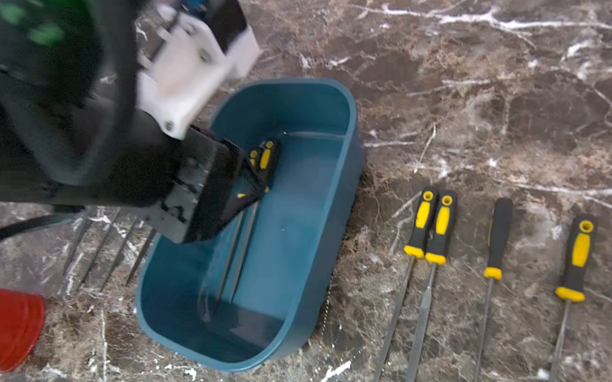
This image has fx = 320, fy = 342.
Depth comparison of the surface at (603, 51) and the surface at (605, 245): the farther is the surface at (603, 51).
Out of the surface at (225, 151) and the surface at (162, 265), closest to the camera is the surface at (225, 151).
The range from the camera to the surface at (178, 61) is 225 mm.
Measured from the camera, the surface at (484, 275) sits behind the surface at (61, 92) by 89 mm.
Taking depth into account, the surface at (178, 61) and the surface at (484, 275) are 258 mm apart.
